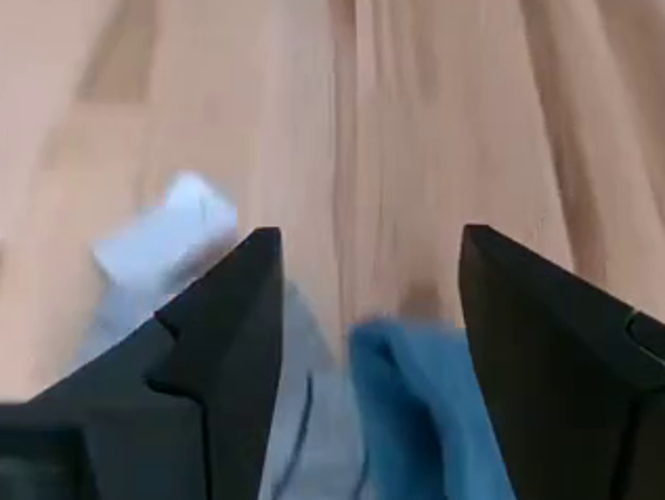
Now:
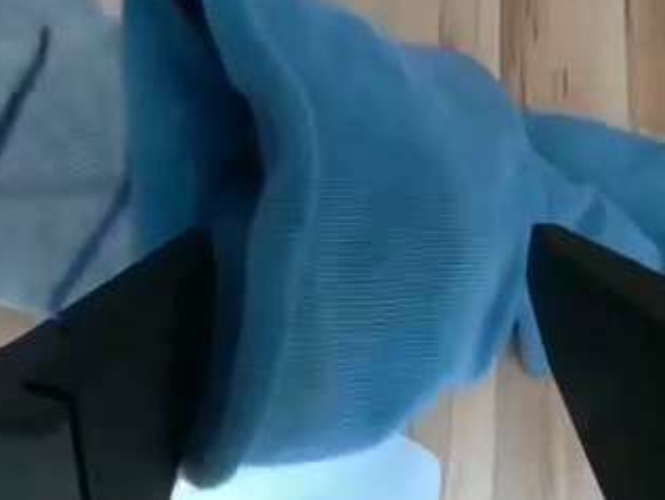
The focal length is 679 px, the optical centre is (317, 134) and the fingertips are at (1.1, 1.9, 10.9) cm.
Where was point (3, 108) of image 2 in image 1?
[299, 428]
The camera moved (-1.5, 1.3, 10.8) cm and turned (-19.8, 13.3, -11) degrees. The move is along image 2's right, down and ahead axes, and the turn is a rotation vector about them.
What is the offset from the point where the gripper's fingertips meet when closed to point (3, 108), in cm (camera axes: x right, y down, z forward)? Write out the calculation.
In image 1: (299, 428)
Lens distortion: small
Without the rotation = (299, 428) rotated by (19.8, -13.3, 11) degrees = (113, 160)
Parallax in x = 113 - 3 = 110 px
Pixels from centre = 113 - 317 = -204 px
Depth = (focal length * move right - pixels from centre * move ahead) / parallax = (679 * (-1.5) - (-204) * 10.8) / 110 = (-1018.5 - (-2203.2)) / 110 = 1184.7 / 110 = 10.8 cm
Right of the camera = (x - centre x) * depth / focal length = (3 - 317) * 10.8 / 679 = -5.0 cm
Down from the camera = (y - centre y) * depth / focal length = (108 - 134) * 10.8 / 679 = -0.4 cm
Offset = (right, down, depth) - fingertips = (-5.0, -0.4, 10.8) - (1.1, 1.9, 10.9) = (-6.1, -2.3, -0.1) cm
Between the fingers? no
